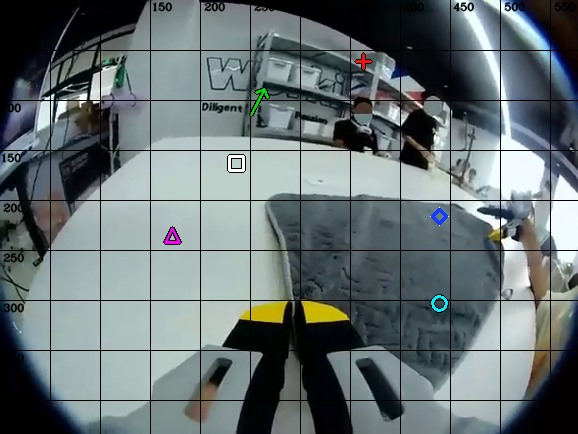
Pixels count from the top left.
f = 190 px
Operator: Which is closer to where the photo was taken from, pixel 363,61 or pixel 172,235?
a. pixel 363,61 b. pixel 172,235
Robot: b
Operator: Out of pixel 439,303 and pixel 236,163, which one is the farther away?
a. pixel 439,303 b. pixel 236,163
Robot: b
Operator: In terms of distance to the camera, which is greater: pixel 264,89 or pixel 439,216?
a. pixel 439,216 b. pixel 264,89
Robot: b
